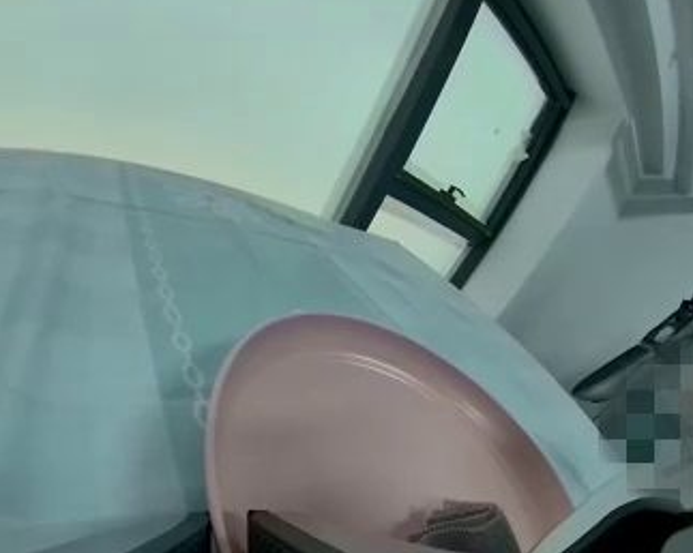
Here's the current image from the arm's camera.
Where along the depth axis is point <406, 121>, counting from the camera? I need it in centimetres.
Point <406, 121> sits about 104.9 cm away.
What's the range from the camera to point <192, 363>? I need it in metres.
It's roughly 0.156 m from the lens.
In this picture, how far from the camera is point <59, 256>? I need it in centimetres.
Depth: 17.1 cm.
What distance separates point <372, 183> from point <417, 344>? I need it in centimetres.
Roughly 92.1 cm in a straight line.
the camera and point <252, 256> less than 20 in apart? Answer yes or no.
Yes.
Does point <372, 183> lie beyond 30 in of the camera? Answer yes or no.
Yes.
